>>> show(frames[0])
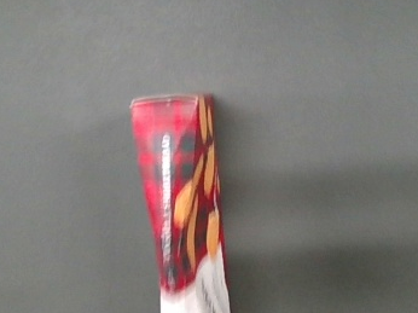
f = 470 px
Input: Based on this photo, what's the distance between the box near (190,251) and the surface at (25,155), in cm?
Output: Roughly 17.8cm
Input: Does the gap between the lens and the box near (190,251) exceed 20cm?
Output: Yep
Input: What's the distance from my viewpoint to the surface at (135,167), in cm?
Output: Roughly 37.9cm
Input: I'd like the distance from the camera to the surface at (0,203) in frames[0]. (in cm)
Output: Roughly 38.7cm
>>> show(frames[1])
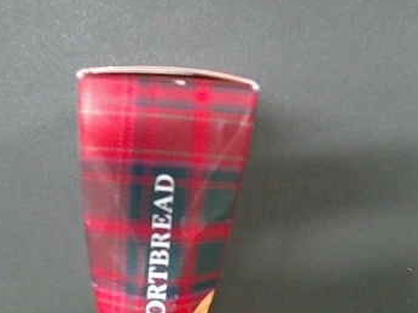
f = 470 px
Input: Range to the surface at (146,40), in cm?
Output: Roughly 19.0cm
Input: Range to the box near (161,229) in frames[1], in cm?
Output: Roughly 10.6cm
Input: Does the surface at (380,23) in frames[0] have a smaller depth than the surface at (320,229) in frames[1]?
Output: Nope
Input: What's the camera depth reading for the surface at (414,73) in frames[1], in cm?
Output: Roughly 19.2cm
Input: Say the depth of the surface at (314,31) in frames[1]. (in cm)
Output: Roughly 19.0cm
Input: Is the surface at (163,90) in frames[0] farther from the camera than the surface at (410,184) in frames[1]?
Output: Yep
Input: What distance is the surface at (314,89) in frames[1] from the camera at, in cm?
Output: Roughly 19.2cm
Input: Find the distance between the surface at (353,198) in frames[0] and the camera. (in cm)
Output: Roughly 37.4cm
